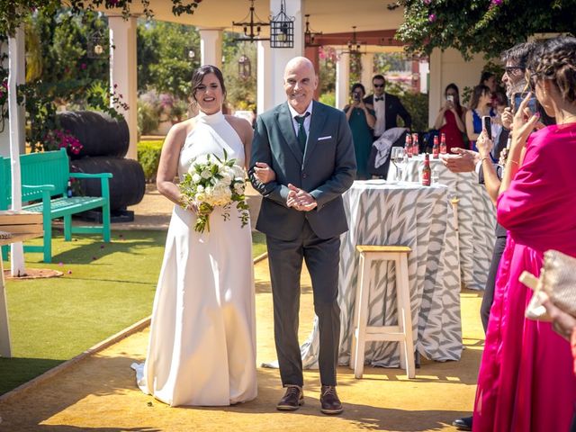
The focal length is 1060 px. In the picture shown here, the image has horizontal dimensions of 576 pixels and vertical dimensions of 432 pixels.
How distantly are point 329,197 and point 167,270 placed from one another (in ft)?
3.57

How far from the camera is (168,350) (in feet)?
20.4

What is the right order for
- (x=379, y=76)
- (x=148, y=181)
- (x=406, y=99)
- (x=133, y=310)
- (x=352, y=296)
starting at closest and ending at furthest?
1. (x=352, y=296)
2. (x=133, y=310)
3. (x=379, y=76)
4. (x=148, y=181)
5. (x=406, y=99)

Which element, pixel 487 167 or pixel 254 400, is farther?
pixel 254 400

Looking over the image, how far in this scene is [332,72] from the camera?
5097 centimetres

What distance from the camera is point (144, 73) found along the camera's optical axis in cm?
4762

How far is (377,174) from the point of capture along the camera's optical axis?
14492 mm

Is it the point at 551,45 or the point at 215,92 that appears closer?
the point at 551,45

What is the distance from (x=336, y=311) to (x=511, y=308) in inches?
66.6

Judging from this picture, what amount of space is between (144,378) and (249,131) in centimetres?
162

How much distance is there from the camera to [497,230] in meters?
5.65

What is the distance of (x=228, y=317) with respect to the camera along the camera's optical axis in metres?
6.17

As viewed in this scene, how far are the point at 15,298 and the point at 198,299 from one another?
3738 mm

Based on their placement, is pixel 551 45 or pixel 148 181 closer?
pixel 551 45

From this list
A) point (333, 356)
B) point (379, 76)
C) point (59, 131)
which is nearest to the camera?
point (333, 356)

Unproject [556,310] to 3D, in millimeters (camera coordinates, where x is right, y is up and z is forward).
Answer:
(602, -211, 2377)

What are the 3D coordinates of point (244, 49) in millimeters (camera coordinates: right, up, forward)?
(-1890, 7229, 45906)

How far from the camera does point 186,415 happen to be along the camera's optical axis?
232 inches

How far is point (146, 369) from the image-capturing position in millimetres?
6336

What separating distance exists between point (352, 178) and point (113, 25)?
14.5m

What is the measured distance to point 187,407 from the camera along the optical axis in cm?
607

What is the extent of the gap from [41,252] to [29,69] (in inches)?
472

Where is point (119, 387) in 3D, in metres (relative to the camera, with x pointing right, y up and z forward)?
(-1.03, -1.04, 6.46)
